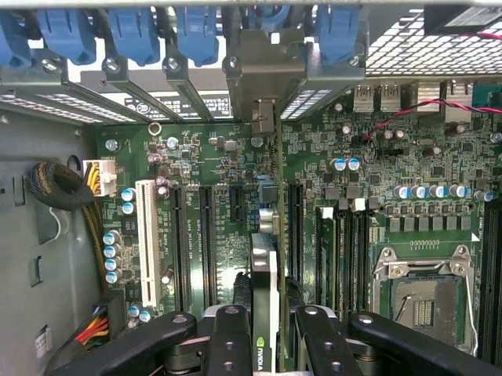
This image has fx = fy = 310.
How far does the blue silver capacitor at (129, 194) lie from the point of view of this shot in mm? around 208 mm
